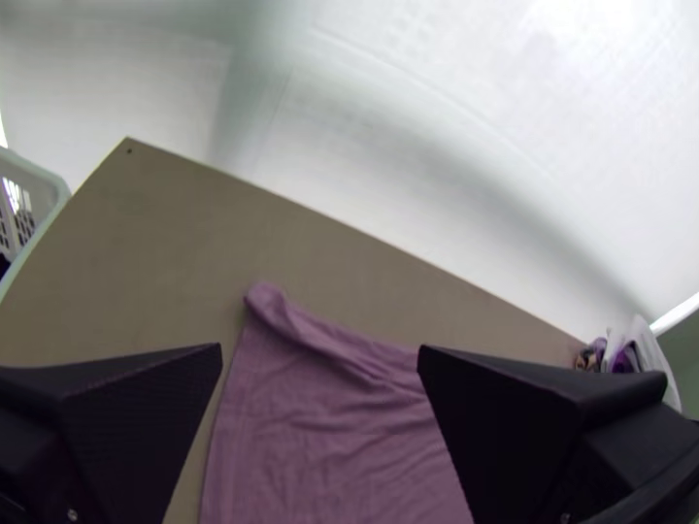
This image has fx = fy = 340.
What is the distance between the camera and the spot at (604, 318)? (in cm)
75.5 cm
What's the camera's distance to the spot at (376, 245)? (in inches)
18.4 in
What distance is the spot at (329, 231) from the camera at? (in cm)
44.1 cm
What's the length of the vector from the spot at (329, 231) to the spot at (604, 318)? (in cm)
85.7 cm
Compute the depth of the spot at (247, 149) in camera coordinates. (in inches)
18.0 in
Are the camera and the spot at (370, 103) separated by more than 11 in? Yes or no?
yes
